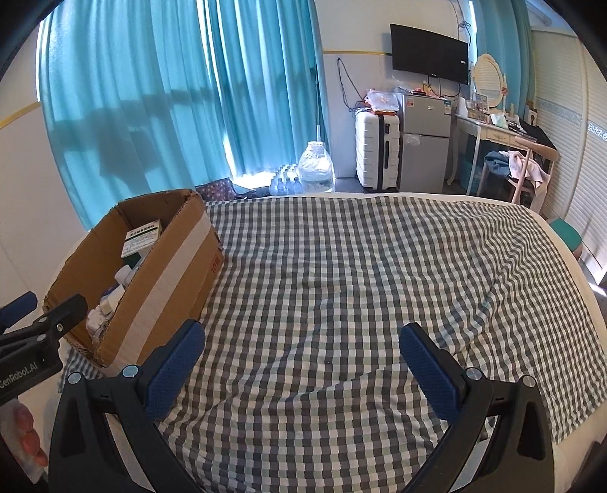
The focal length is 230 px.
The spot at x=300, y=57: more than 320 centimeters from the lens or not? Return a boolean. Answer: false
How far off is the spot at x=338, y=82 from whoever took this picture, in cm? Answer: I'd say 150.1 centimeters.
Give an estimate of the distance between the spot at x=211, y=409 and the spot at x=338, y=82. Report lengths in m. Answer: It comes to 2.069 meters.
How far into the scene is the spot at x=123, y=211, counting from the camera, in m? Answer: Close to 0.361 meters.
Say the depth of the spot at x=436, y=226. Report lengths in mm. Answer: Estimated at 380 millimeters.
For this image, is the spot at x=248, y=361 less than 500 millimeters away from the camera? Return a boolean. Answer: true
